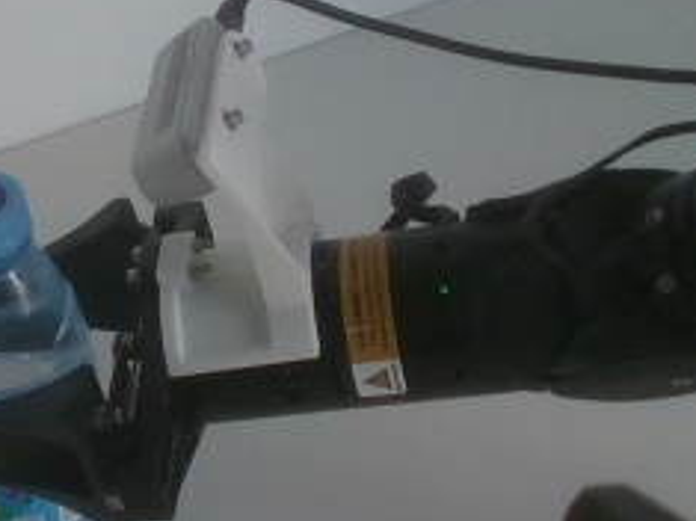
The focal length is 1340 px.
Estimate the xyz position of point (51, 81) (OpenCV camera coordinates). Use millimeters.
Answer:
(-154, -94, 689)

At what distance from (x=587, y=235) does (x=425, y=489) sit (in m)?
0.173

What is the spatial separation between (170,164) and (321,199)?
0.293 meters

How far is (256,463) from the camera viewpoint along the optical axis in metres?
0.548

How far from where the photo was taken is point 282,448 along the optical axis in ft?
1.822

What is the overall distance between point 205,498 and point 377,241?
16.3 centimetres

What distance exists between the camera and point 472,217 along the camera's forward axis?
1.395 feet

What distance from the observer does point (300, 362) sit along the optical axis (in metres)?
0.415

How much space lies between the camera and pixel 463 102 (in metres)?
0.741

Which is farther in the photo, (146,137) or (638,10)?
(638,10)

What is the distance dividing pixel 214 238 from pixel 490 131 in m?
0.299

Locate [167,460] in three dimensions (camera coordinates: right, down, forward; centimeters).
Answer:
(-5.7, 6.4, 42.4)

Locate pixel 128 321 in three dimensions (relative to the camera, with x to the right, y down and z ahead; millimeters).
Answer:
(-75, 21, 456)

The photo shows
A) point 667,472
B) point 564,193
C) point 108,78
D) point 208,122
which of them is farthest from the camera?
point 108,78

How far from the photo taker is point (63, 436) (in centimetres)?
41.9

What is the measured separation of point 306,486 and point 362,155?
22.1 cm

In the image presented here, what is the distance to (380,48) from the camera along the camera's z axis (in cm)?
77.9

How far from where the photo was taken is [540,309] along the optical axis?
405mm

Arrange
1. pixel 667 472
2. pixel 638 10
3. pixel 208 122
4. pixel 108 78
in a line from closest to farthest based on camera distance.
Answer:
pixel 208 122 < pixel 667 472 < pixel 108 78 < pixel 638 10

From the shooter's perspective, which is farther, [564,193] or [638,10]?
[638,10]

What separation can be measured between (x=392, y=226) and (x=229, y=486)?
0.152 m

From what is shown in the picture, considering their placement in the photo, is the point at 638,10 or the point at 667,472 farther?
the point at 638,10

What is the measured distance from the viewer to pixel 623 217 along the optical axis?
0.403m
